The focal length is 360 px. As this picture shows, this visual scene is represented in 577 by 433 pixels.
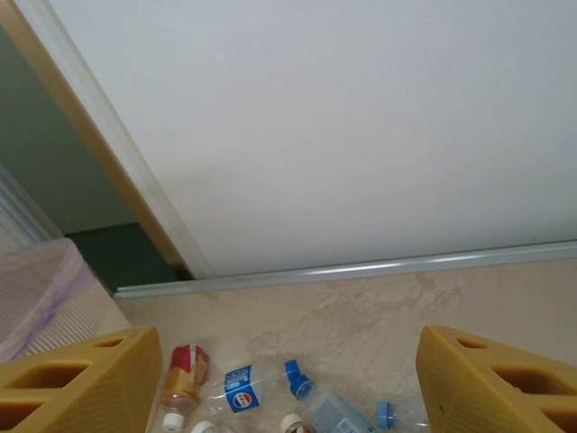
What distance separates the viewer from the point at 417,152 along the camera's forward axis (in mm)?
622

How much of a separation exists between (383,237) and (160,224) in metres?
0.53

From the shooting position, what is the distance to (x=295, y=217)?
0.77m

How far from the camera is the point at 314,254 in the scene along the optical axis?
82.5 centimetres

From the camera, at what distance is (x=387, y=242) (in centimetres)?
75.7

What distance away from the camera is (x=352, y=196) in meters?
0.71

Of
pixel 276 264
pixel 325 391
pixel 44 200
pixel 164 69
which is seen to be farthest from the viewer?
pixel 44 200

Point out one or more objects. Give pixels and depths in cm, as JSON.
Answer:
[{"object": "red-labelled bottle", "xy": [185, 374], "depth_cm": 58.3}, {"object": "blue-labelled bottle", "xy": [256, 382], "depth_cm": 53.2}]

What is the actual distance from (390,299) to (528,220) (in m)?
0.30

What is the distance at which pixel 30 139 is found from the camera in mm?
2669

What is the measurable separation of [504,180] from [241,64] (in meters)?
0.50

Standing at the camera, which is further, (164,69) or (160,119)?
(160,119)

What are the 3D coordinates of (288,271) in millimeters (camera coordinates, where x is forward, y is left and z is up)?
(787, -4, -127)

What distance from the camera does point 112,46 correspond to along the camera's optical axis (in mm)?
623

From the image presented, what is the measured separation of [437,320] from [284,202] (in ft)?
1.20

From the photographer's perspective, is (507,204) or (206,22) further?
(507,204)

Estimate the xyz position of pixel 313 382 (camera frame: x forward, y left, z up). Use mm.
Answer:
(559, -43, -265)

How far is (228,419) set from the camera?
21.28 inches
